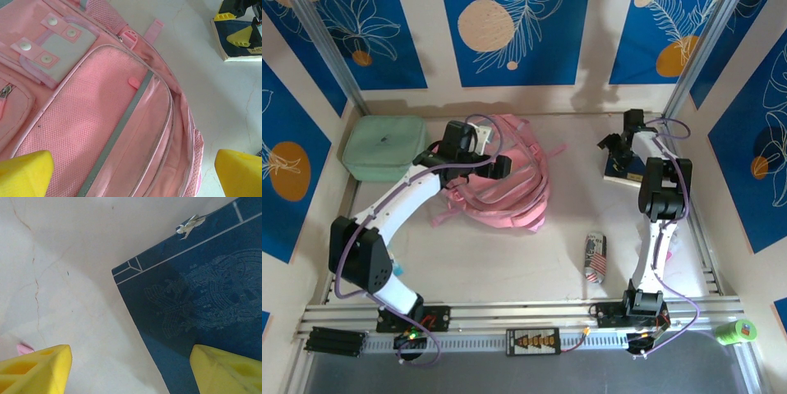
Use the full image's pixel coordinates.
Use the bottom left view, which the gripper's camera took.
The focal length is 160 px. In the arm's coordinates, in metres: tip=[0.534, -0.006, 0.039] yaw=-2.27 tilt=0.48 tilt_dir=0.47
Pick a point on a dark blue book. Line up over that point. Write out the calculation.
Dark blue book: pixel (196, 304)
Going straight down, the gripper lands at: (139, 343)
Gap right in the image ≈ 0.031 m
Gap up in the image ≈ 0.031 m
Image right, in the arm's axes = (cos(yaw), sin(yaw)) = (cos(-2.27), sin(-2.27)) = (-0.644, -0.765)
Image up, in the arm's axes = (-sin(yaw), cos(yaw)) = (0.765, -0.644)
Move = gap right × image right + gap up × image up = 0.031 × (-0.644, -0.765) + 0.031 × (0.765, -0.644) = (0.004, -0.044) m
Goal = tip + move = (0.534, -0.006) + (0.004, -0.044) = (0.538, -0.050) m
Distance to move = √(0.004² + (-0.044)²) = 0.044 m
Already lined up (within 0.02 m)? 0.044 ≥ 0.02, so no
